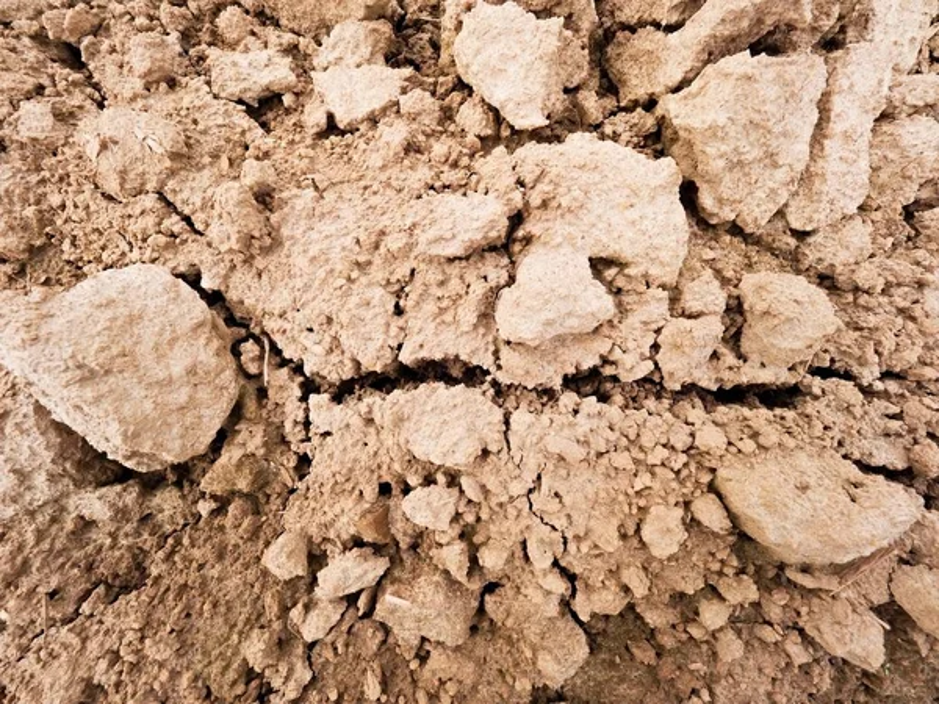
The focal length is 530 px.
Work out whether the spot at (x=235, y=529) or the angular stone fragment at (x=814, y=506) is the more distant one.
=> spot at (x=235, y=529)
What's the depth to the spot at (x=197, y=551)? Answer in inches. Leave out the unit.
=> 9.3
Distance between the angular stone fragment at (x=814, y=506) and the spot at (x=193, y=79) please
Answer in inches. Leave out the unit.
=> 12.8
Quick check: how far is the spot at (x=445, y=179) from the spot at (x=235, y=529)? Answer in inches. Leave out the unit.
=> 7.2
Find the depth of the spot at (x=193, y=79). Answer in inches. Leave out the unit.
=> 10.0
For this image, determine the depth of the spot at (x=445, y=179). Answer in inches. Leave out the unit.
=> 9.3
